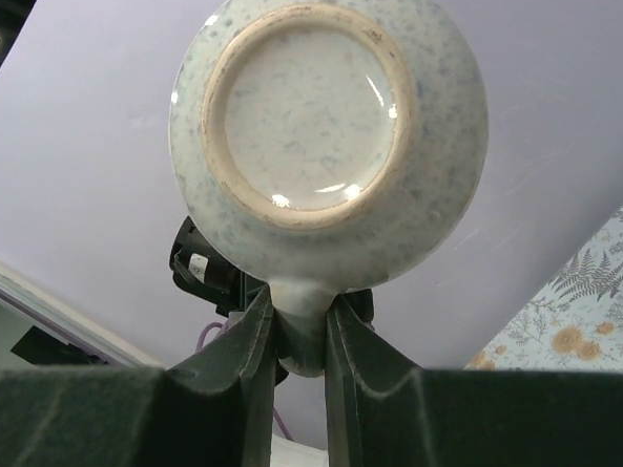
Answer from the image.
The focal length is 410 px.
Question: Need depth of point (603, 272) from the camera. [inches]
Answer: 24.7 inches

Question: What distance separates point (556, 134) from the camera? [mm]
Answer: 700 millimeters

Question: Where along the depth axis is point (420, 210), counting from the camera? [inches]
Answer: 3.9 inches

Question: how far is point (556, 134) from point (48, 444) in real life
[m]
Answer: 0.819 meters

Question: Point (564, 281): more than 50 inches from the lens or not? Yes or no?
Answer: No

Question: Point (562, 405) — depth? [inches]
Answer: 1.3 inches

